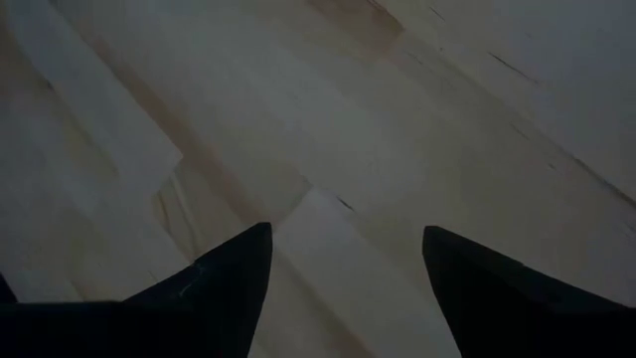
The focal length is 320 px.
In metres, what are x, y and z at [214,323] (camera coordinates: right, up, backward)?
(-0.021, -0.028, -0.062)

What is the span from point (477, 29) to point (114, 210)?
251 millimetres

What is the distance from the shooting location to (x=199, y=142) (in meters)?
0.20

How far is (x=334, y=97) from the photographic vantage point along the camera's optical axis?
0.18 m

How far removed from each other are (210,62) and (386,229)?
0.485 ft

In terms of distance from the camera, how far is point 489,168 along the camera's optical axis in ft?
0.49

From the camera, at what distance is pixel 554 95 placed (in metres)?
0.14

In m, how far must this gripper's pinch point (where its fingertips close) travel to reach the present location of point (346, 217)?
0.06

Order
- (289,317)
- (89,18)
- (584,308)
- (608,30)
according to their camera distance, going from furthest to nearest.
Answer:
(89,18), (289,317), (608,30), (584,308)

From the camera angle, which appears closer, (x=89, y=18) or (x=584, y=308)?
(x=584, y=308)

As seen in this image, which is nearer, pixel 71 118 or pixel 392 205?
pixel 392 205

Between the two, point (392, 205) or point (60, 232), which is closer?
point (392, 205)

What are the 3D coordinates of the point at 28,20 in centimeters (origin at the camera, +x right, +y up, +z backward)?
(-23.8, 13.0, -26.1)

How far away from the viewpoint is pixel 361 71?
171 mm

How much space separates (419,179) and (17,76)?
329mm

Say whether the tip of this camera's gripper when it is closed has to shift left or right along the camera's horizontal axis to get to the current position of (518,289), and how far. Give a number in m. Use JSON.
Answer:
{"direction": "right", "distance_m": 0.028}

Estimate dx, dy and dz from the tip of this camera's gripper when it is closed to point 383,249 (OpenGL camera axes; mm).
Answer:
(21, -16, -56)

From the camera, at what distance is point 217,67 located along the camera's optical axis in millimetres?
201

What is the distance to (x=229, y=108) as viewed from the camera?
197mm

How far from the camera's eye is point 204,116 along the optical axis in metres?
0.20

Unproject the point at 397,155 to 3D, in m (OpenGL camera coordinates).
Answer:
(0.039, 0.013, -0.164)

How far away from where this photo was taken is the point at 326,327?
17.5 cm

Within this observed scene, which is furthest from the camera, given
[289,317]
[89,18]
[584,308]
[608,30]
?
[89,18]

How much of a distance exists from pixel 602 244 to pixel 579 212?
15 mm

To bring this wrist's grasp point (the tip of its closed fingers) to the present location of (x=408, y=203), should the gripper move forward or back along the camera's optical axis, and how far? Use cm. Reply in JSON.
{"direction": "forward", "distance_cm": 5.3}

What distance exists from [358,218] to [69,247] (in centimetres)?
22.4

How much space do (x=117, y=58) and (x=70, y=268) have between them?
6.32 inches
